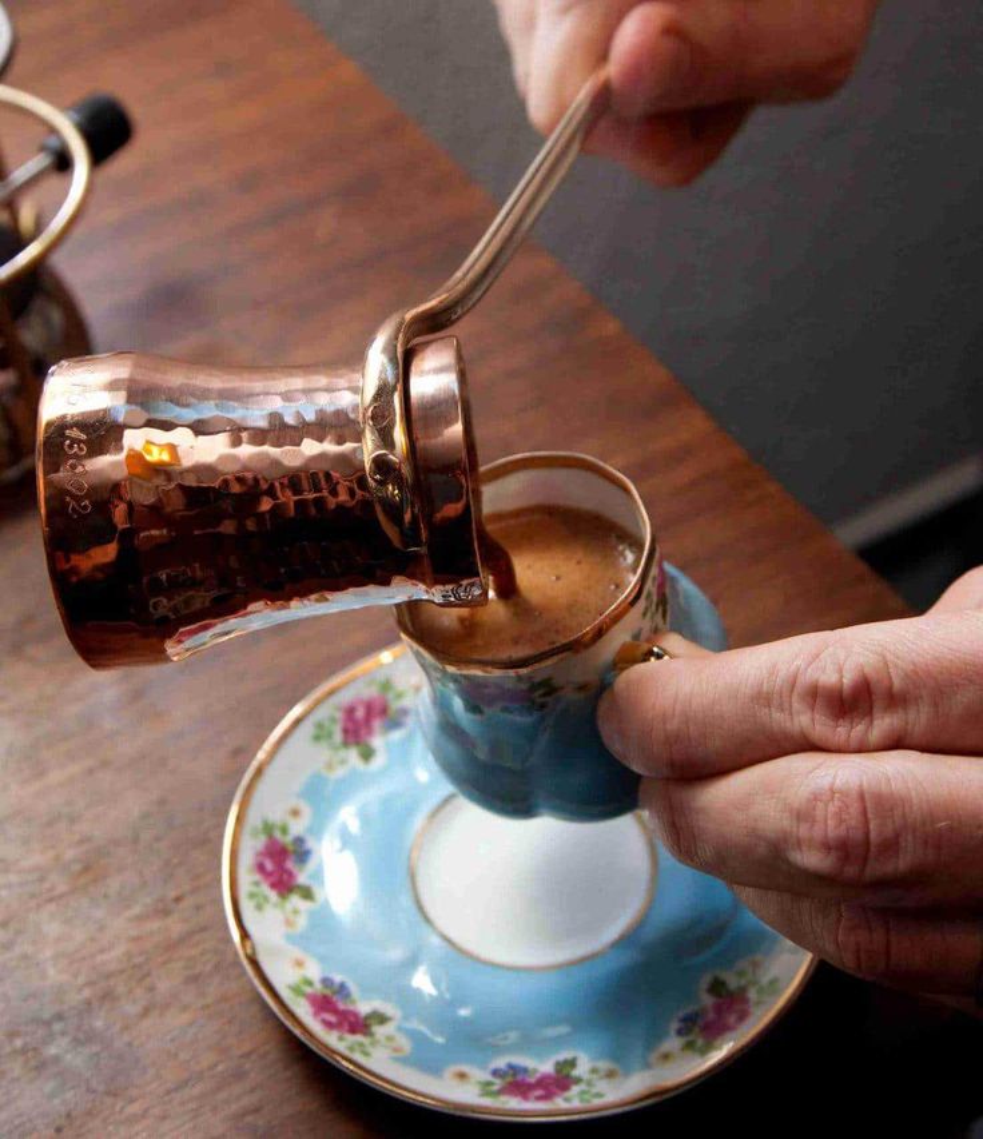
| farther one between the porcelain saucer and the copper coffee pot located at (274,473) | The porcelain saucer. |
| viewer distance to the blue and white cup located at (552,687) | 0.357 m. |
| depth reading for the surface at (62,816) | 0.432 m. |
| nearest pick (the surface at (768,538), the surface at (393,544)) | The surface at (393,544). |
| Distance (the blue and white cup located at (552,687), the porcelain saucer located at (480,927)) | 0.073 m. |
| range the surface at (864,869) to the copper coffee pot located at (274,473) | 0.116 m. |
